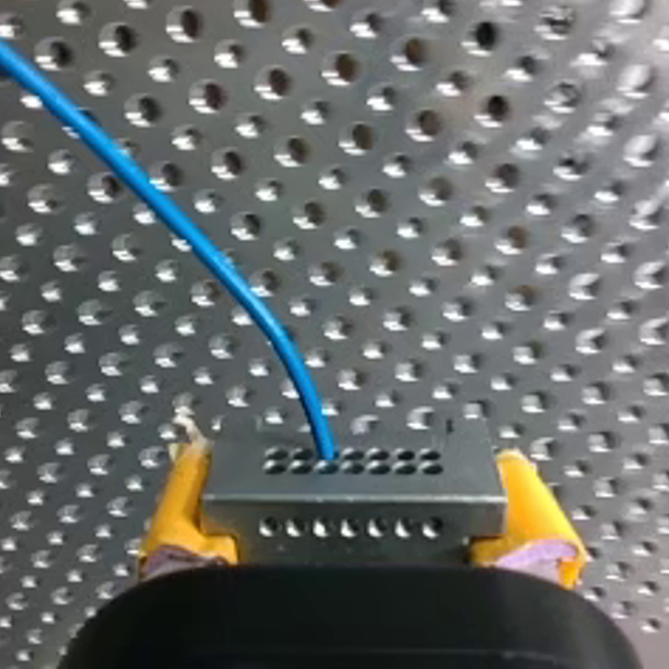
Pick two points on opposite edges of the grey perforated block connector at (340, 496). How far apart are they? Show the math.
True size ≈ 4.3 cm
Opposite edges: (203, 504), (499, 488)
Size in the image = √((499 − 203)² + (504 − 488)²) = 296 px
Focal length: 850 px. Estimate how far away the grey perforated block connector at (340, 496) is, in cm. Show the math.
Distance from the camera = focal length × true size / size in the image = 850 × 4.3 / 296 = 12.3 cm
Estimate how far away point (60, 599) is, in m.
0.351
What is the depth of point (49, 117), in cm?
25.4
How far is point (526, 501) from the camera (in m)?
0.133
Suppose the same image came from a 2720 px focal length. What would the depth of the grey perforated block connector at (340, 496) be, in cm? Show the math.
Distance from the camera = focal length × true size / size in the image = 2720 × 4.3 / 296 = 39.5 cm
